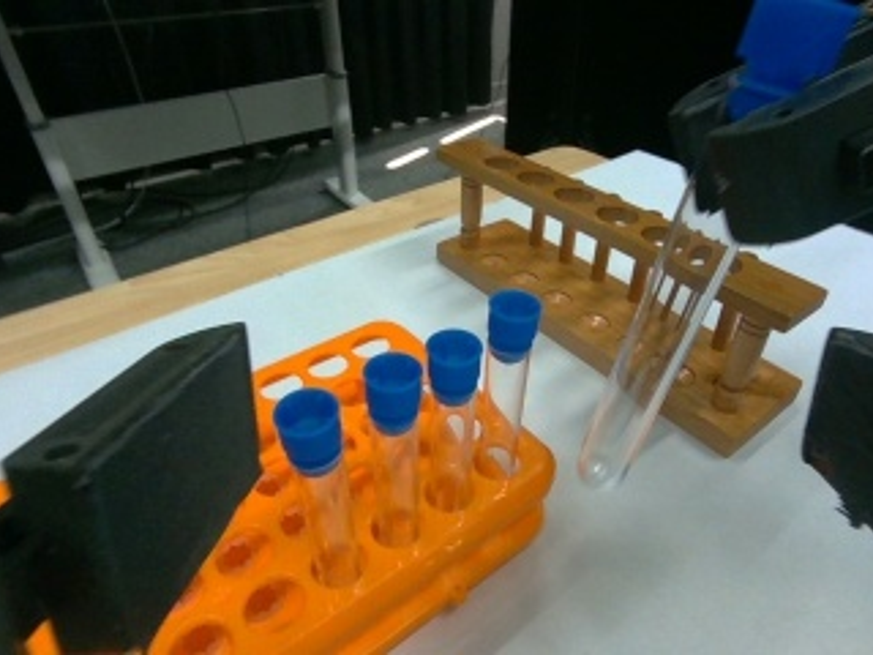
[request] Tell me the width of the cap at pixel <391, 372> in the real world. [centimetres] Tell me briefly.
[reply] Approximately 1.4 centimetres.
[request] how far away is the cap at pixel <391, 372> from the blue-capped test tube at pixel <451, 345>
[centimetres] Tell me briefly.
[reply] I'd say 2.1 centimetres.
[request] Work out how long the cap at pixel <391, 372> is. [centimetres] Tell me briefly.
[reply] Probably 2.2 centimetres.
[request] How much distance separates the camera from the blue-capped test tube at pixel <451, 345> in centimetres? Tell me briefly.
[reply] Roughly 17.2 centimetres from the viewpoint.
[request] Which one is more distant from the lens: the brown wooden test-tube stand or the cap at pixel <391, 372>? Tell me briefly.
[reply] The brown wooden test-tube stand, I'd say.
